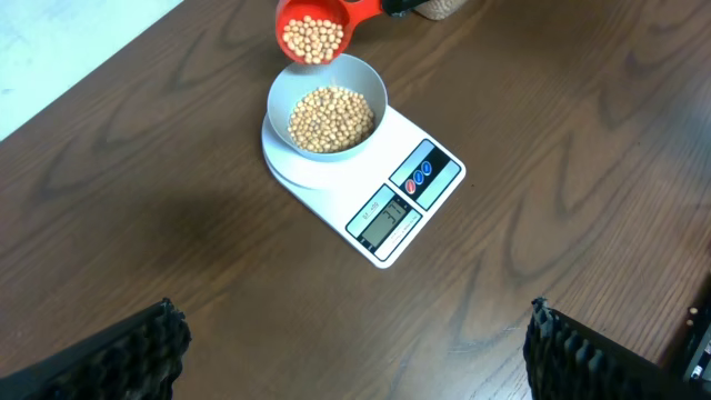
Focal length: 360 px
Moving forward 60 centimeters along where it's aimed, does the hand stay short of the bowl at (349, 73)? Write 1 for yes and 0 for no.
0
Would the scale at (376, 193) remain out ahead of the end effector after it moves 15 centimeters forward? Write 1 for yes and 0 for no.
1
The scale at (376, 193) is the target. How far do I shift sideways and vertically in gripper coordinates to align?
right: 2.0 centimeters and down: 9.6 centimeters
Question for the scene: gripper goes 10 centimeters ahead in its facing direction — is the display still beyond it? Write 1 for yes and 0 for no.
1
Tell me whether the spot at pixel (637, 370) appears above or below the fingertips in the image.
below
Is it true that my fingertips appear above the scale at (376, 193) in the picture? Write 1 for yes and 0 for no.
0
